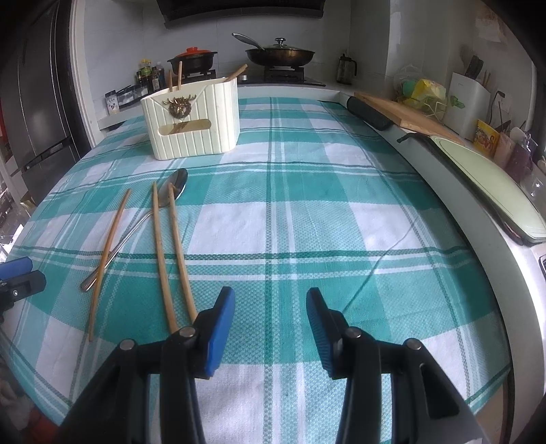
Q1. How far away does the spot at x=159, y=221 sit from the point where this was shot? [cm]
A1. 22.1 cm

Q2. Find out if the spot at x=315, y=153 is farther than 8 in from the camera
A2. Yes

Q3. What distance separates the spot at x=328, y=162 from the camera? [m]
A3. 0.313 m

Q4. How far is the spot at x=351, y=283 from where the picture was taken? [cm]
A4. 17.1 cm

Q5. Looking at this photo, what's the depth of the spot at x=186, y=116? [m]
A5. 0.279 m

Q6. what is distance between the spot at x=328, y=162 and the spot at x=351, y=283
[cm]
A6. 21.5 cm

